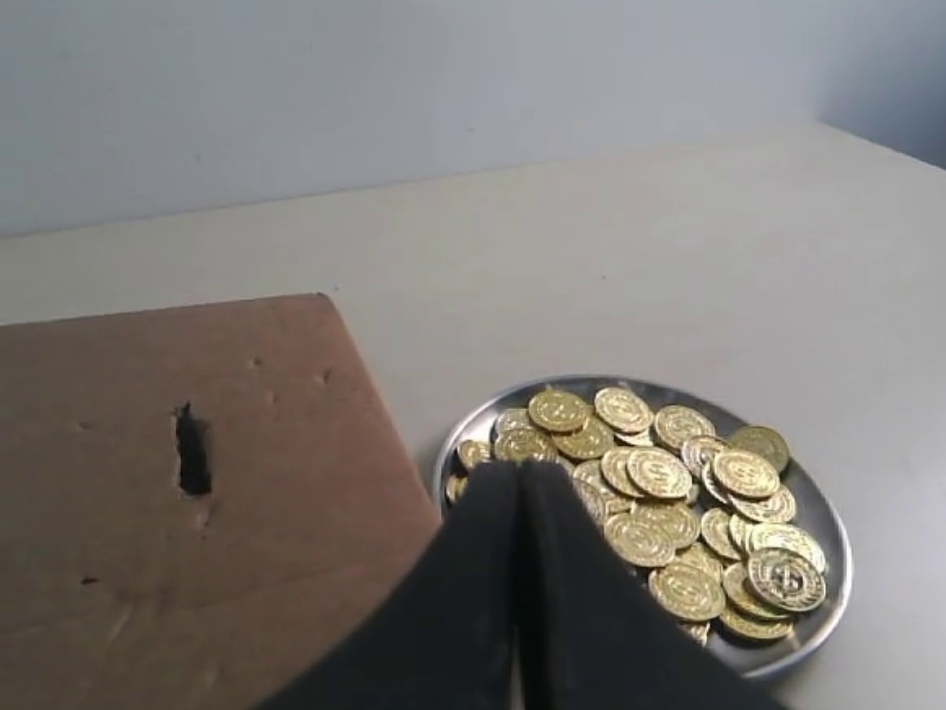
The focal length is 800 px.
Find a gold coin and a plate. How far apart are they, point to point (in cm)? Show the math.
Gold coin: pixel (681, 587), depth ~ 36.0 cm
Plate: pixel (754, 660), depth ~ 33.6 cm
Gap in the image plane ~ 3.3 cm
Depth gap = 36.0 - 33.6 = 2.4 cm
Straight-line distance = sqrt(gap in the image plane**2 + depth gap**2) = sqrt(3.3**2 + 2.4**2) = 4.1 cm
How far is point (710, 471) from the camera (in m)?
0.42
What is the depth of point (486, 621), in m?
0.07
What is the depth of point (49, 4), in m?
0.52
